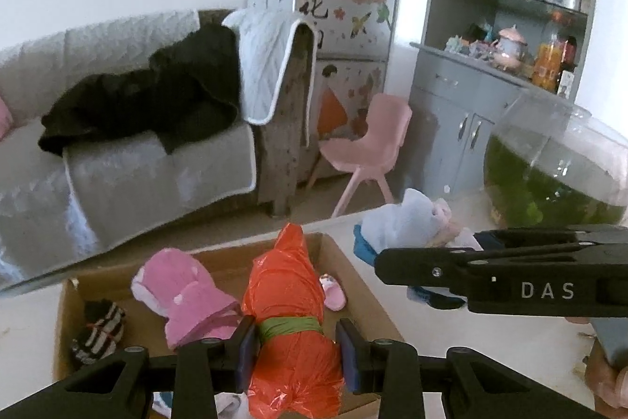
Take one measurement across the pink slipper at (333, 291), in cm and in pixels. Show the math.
Physical size ≈ 4.1 cm
Edges: (330, 276), (337, 311)
Size in pixels = sqrt((337 - 330)^2 + (311 - 276)^2) = 36 px
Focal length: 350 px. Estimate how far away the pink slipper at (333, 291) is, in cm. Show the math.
Distance = focal length * physical size / size in pixels = 350 * 4.1 / 36 = 39.9 cm
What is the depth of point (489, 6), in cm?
113.1
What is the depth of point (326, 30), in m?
1.16
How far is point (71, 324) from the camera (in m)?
0.30
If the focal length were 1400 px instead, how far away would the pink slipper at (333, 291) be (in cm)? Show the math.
Distance = focal length * physical size / size in pixels = 1400 * 4.1 / 36 = 159.4 cm
